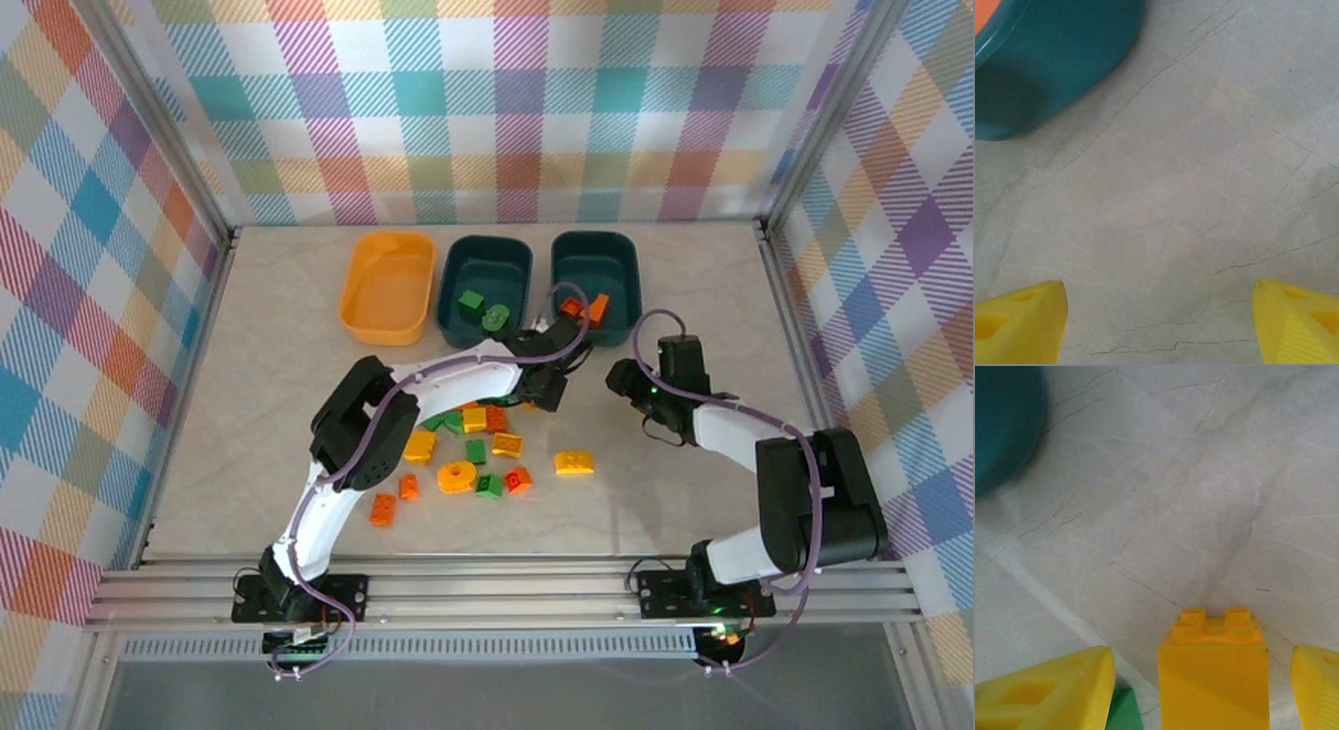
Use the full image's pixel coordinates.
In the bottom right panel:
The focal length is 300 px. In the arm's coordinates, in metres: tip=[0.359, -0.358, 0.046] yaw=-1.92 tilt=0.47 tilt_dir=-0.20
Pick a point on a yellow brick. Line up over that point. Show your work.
Yellow brick: at (1214, 669)
Spot straight below the gripper: (1202, 661)
Error right in the image ≈ 0.004 m
Error up in the image ≈ 0.000 m
Image right, in the arm's axes = (cos(yaw), sin(yaw)) = (cos(-1.92), sin(-1.92)) = (-0.342, -0.940)
Image up, in the arm's axes = (-sin(yaw), cos(yaw)) = (0.940, -0.342)
Move = error right · image right + error up · image up = 0.004 · (-0.342, -0.940) + 0.000 · (0.940, -0.342) = (-0.001, -0.004) m
New position = tip + move = (0.359, -0.358) + (-0.001, -0.004) = (0.358, -0.362) m
Length of the move = √((-0.001)² + (-0.004)²) = 0.004 m
Lined up to begin with (within 0.02 m)? 0.004 < 0.02, so yes
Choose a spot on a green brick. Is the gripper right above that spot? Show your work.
Green brick: at (1124, 710)
Spot straight below the gripper: (1202, 661)
Error right in the image ≈ -0.029 m
Error up in the image ≈ -0.025 m
Image right, in the arm's axes = (cos(yaw), sin(yaw)) = (cos(-1.92), sin(-1.92)) = (-0.342, -0.940)
Image up, in the arm's axes = (-sin(yaw), cos(yaw)) = (0.940, -0.342)
Move = error right · image right + error up · image up = -0.029 · (-0.342, -0.940) + (-0.025) · (0.940, -0.342) = (-0.014, 0.036) m
New position = tip + move = (0.359, -0.358) + (-0.014, 0.036) = (0.345, -0.322) m
Length of the move = √((-0.014)² + 0.036²) = 0.039 m
Lined up (within 0.02 m)? 0.039 ≥ 0.02, so no
